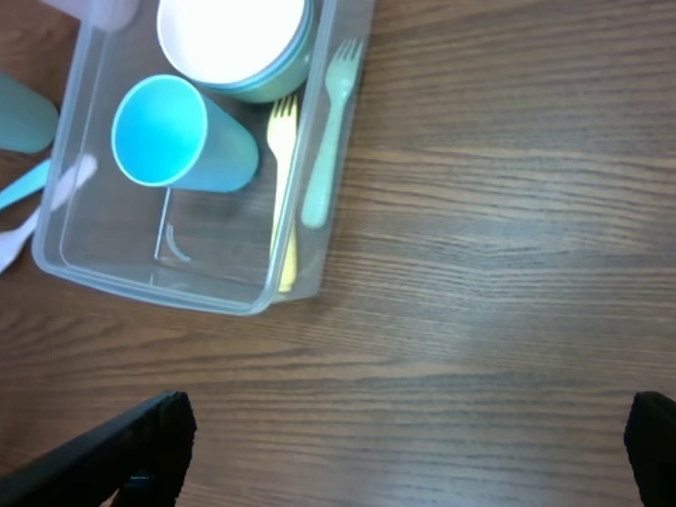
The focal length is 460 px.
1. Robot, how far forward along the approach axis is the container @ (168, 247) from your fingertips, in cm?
29 cm
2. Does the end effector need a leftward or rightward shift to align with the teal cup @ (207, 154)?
Left
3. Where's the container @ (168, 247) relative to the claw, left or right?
Left
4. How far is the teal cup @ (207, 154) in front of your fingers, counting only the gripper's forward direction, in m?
0.23 m
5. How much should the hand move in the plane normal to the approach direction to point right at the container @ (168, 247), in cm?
Left 21 cm, down 9 cm
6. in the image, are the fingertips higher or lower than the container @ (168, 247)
Lower
